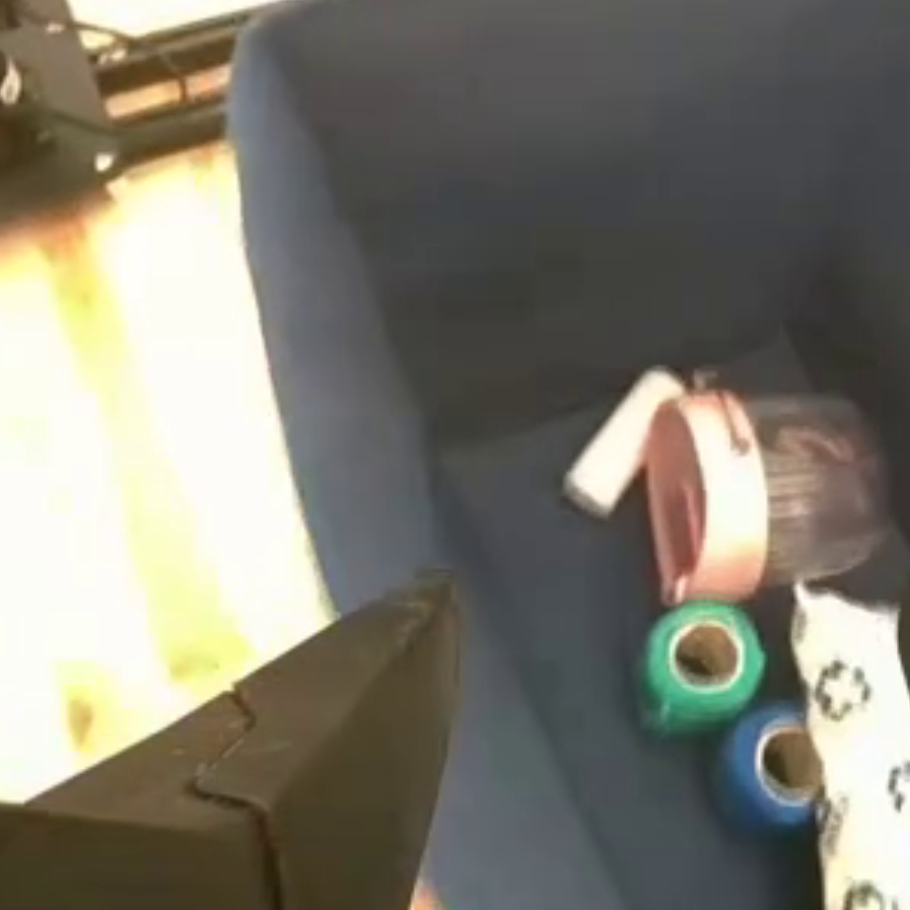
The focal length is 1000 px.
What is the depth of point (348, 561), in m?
0.207
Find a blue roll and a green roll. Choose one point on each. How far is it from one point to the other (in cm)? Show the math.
Blue roll: at (771, 765), depth ≈ 39.3 cm
Green roll: at (701, 668), depth ≈ 41.4 cm
Offset in the image plane ≈ 4.3 cm
Depth offset = 41.4 - 39.3 = 2.1 cm
Straight-line distance = √(offset in the image plane² + depth offset²) = √(4.3² + 2.1²) = 4.8 cm
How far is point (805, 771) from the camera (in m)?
0.384
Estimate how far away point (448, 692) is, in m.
0.100
